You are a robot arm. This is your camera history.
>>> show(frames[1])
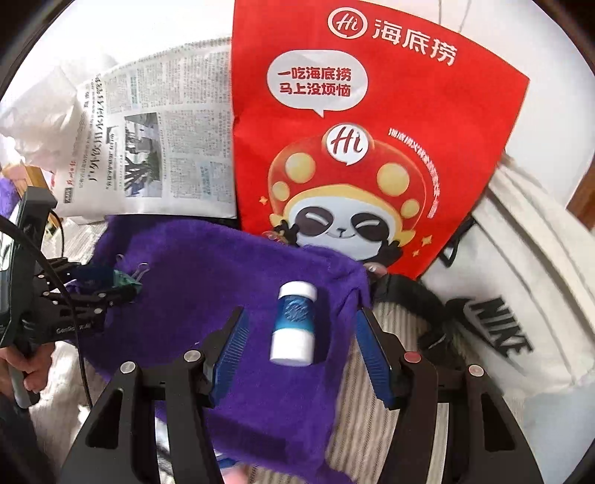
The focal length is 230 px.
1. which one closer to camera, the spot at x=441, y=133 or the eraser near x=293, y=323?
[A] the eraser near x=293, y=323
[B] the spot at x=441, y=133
[B]
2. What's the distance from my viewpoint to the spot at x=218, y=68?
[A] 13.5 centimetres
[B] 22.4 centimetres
[A]
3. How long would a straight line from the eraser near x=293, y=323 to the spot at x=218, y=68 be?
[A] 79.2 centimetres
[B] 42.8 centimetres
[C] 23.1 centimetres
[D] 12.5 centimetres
[C]
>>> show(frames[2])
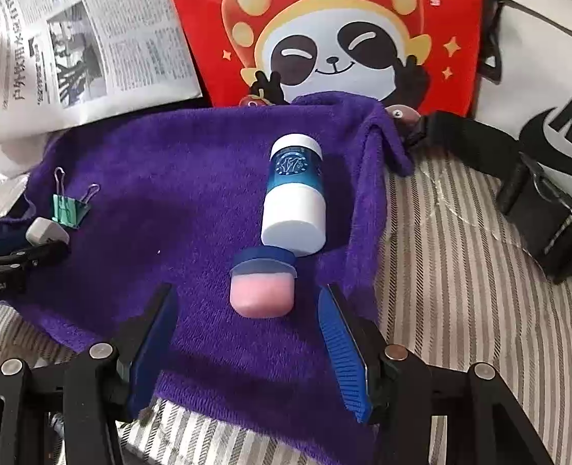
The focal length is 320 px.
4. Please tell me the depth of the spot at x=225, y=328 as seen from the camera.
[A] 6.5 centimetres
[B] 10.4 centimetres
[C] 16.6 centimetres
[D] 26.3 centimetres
[C]
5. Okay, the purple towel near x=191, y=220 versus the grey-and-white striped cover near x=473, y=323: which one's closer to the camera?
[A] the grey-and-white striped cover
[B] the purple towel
[A]
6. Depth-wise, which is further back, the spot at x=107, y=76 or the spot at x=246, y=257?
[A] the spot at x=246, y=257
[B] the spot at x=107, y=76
[B]
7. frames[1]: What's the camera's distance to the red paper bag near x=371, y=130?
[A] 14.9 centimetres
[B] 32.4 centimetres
[A]
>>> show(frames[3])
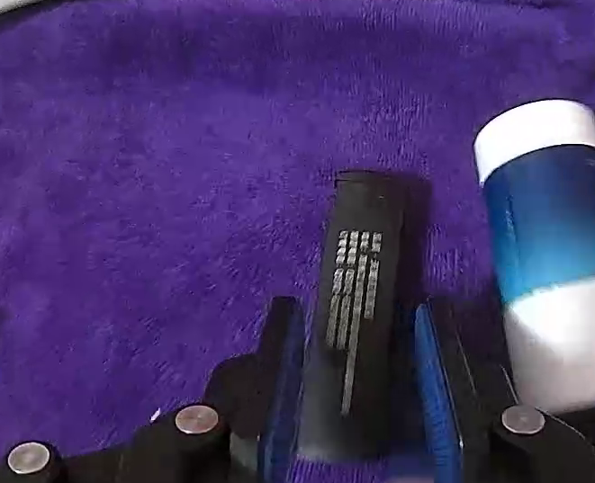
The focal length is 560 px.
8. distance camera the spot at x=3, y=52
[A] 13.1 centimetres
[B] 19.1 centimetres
[B]
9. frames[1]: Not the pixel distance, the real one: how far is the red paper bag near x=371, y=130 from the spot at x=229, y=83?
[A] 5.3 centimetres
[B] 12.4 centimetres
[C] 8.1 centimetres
[B]
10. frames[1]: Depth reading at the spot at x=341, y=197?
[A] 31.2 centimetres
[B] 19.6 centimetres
[B]
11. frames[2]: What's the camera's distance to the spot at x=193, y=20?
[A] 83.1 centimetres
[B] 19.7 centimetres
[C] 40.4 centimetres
[B]
